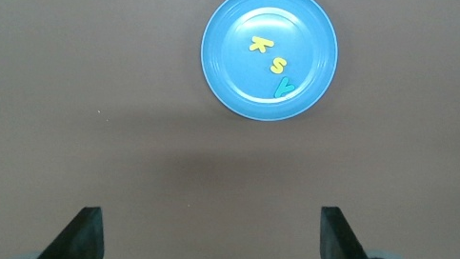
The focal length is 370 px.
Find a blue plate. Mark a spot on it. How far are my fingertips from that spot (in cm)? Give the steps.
Where the fingertips would meet: at (213, 215), depth: about 16.4 cm
Blue plate: at (270, 40), depth: about 55.1 cm
Ahead = object depth - fingertip depth = 55.1 - 16.4 = 38.7 cm
Right of the fingertips: about 6.1 cm
Down from the fingertips: about -11.5 cm
Distance = sqrt(ahead^2 + right^2 + down^2) = sqrt(38.7^2 + 6.1^2 + (-11.5)^2) = 40.8 cm
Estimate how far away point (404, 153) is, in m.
0.581
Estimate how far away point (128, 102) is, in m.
0.563
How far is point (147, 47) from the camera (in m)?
0.555
